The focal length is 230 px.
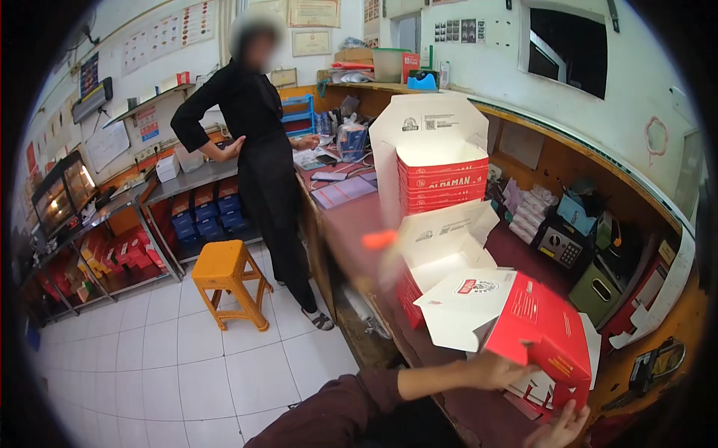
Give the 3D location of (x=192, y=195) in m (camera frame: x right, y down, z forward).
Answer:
(-1.443, -0.340, 1.520)

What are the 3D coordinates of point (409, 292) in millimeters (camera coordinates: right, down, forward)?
(91, 112, 444)

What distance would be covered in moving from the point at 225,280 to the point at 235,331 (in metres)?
0.484

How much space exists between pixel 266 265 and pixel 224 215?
54.4 cm

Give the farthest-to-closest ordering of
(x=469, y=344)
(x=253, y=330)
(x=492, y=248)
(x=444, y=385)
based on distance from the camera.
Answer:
(x=253, y=330) → (x=492, y=248) → (x=444, y=385) → (x=469, y=344)

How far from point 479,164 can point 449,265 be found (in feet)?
0.738

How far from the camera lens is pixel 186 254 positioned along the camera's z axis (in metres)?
1.615

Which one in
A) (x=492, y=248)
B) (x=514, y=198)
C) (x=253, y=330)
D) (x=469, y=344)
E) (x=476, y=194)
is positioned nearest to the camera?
(x=469, y=344)

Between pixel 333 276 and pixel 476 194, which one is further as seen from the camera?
pixel 333 276

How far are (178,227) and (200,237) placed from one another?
23.7 centimetres

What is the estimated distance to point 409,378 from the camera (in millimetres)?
290

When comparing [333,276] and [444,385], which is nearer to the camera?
[444,385]

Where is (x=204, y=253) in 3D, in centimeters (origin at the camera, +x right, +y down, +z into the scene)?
(-88.6, 10.0, 105.6)

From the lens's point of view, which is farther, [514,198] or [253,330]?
[253,330]

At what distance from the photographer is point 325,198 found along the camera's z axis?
34.78 inches

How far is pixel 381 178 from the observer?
0.524 metres

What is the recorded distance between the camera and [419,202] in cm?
45.7

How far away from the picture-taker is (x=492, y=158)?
2.998 ft

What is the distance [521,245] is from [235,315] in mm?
1425

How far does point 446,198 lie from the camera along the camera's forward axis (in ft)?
1.491

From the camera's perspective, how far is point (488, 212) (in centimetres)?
42.2

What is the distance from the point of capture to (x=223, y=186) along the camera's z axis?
163.8 centimetres

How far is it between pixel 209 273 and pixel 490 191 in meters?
1.384
